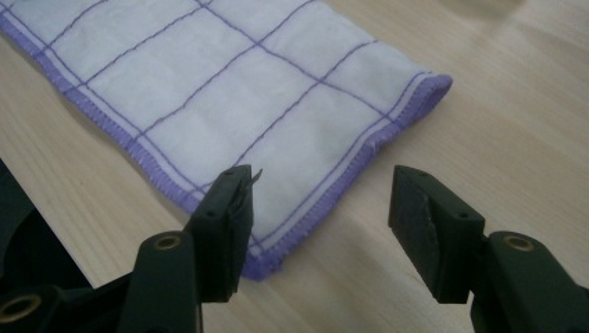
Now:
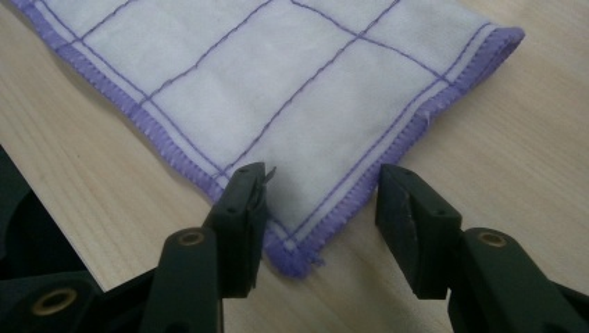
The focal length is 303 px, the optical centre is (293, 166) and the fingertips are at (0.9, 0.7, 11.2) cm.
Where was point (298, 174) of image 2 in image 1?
[269, 194]
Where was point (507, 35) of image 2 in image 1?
[433, 83]
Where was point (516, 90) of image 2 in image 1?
[450, 124]
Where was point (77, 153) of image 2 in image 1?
[80, 180]
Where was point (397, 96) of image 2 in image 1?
[350, 130]
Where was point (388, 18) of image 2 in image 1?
[343, 66]
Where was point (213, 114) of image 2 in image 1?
[196, 146]
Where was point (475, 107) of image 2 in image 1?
[417, 138]
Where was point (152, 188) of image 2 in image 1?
[144, 210]
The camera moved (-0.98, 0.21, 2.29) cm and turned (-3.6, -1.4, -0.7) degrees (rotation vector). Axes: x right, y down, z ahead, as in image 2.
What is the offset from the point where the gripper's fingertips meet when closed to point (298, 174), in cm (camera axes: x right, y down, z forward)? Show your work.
Match in image 1: (269, 194)
Lens distortion: small
Corrected for the turn = (269, 194) rotated by (3.6, 1.4, 0.7) degrees = (276, 175)
Parallax in x = 276 - 298 = -22 px
Pixels from centre = 276 - 293 = -17 px
Depth = (focal length * move right - pixels from centre * move ahead) / parallax = (303 * (-0.98) - (-17) * 2.29) / (-22) = (-296.94 - (-38.93)) / (-22) = -258.01 / (-22) = 11.7 cm
Right of the camera = (x - centre x) * depth / focal length = (298 - 293) * 11.7 / 303 = 0.2 cm
Down from the camera = (y - centre y) * depth / focal length = (174 - 166) * 11.7 / 303 = 0.3 cm
From the fingertips = (right, down, depth) - fingertips = (0.2, 0.3, 11.7) - (0.9, 0.7, 11.2) = (-0.7, -0.4, 0.5) cm
Between the fingers? maybe
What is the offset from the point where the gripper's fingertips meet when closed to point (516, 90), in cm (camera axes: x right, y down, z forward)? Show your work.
Match in image 1: (450, 124)
Lens distortion: small
Corrected for the turn = (450, 124) rotated by (3.6, 1.4, 0.7) degrees = (462, 106)
Parallax in x = 462 - 516 = -54 px
Pixels from centre = 462 - 293 = 169 px
Depth = (focal length * move right - pixels from centre * move ahead) / parallax = (303 * (-0.98) - 169 * 2.29) / (-54) = (-296.94 - 387.01) / (-54) = -683.95 / (-54) = 12.7 cm
Right of the camera = (x - centre x) * depth / focal length = (516 - 293) * 12.7 / 303 = 9.3 cm
Down from the camera = (y - centre y) * depth / focal length = (90 - 166) * 12.7 / 303 = -3.2 cm
From the fingertips = (right, down, depth) - fingertips = (9.3, -3.2, 12.7) - (0.9, 0.7, 11.2) = (8.4, -3.9, 1.5) cm
Between the fingers? no
